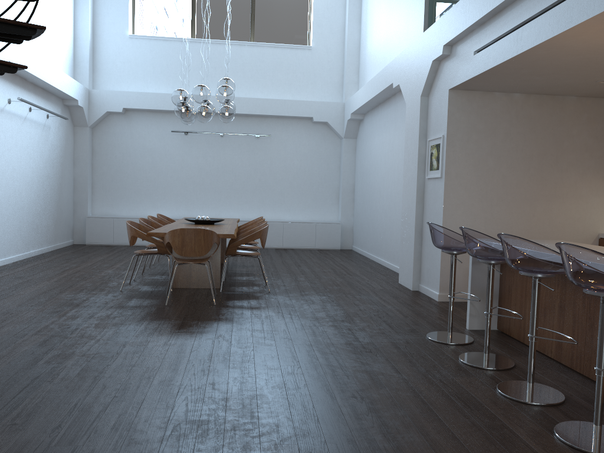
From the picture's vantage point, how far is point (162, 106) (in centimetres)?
1145

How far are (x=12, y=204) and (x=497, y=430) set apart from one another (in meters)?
8.07

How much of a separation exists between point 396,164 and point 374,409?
630cm

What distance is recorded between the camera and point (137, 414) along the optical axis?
284cm

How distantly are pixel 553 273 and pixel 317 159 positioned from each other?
933 centimetres

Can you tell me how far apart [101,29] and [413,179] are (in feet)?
27.2

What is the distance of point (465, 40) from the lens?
5683 millimetres

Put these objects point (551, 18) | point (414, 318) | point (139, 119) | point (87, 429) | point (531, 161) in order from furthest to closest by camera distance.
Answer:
point (139, 119), point (531, 161), point (414, 318), point (551, 18), point (87, 429)

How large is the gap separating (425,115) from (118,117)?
24.7 ft

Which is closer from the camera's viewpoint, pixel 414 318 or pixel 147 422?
pixel 147 422

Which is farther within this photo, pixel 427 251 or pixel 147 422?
pixel 427 251

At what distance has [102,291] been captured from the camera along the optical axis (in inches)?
246

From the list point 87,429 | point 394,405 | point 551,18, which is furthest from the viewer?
point 551,18

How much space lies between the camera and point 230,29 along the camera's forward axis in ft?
39.8

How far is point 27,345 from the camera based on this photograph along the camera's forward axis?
4011 millimetres

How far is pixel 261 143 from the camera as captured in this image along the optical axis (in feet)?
39.5

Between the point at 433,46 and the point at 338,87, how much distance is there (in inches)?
234

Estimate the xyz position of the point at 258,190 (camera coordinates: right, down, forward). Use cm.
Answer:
(-100, -84, 1209)

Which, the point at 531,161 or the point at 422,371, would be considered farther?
the point at 531,161

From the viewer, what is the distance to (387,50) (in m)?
9.51

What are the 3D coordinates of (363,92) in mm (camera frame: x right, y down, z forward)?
(1177, -2576, 10087)

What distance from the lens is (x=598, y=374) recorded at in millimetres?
2665

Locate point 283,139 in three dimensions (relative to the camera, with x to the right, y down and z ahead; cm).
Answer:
(-43, -201, 1208)
